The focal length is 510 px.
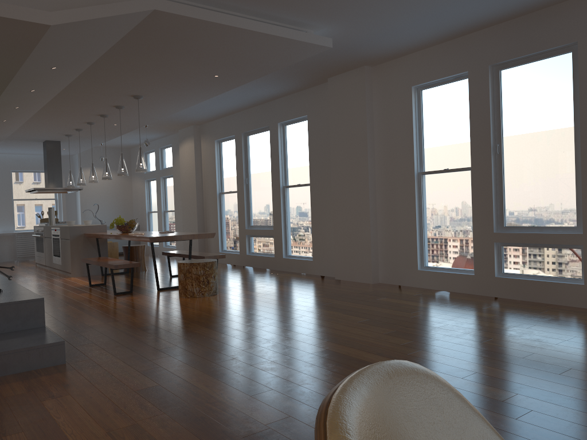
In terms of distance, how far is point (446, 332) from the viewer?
3.81 meters

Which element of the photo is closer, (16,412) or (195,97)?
(16,412)

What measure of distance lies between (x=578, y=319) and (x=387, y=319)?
1488 millimetres

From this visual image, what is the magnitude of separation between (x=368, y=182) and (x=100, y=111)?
4.14 meters

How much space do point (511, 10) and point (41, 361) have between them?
15.7 ft

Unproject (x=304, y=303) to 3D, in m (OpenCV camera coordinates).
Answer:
(0.11, 0.85, 5.21)

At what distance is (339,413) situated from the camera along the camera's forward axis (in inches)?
22.8

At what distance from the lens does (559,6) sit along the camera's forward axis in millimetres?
4519

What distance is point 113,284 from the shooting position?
20.4 ft

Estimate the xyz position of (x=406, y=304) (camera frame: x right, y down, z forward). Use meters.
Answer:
(1.10, 0.82, 4.94)

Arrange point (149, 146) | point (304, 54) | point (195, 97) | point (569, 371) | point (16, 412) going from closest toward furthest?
1. point (16, 412)
2. point (569, 371)
3. point (304, 54)
4. point (195, 97)
5. point (149, 146)

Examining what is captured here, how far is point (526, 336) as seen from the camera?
3.60 meters

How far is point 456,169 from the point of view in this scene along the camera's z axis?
5.51 metres

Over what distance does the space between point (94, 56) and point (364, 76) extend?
3.13 m

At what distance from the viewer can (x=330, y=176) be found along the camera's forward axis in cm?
705

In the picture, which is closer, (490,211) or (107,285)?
(490,211)

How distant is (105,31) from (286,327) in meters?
2.79

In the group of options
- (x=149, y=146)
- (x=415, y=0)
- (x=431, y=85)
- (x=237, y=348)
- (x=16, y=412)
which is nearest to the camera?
(x=16, y=412)

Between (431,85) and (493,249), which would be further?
(431,85)

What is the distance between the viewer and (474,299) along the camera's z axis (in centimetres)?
507

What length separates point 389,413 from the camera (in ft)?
2.20

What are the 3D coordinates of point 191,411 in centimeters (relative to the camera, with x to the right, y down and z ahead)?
(-49, 93, 247)

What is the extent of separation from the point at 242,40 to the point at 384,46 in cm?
173
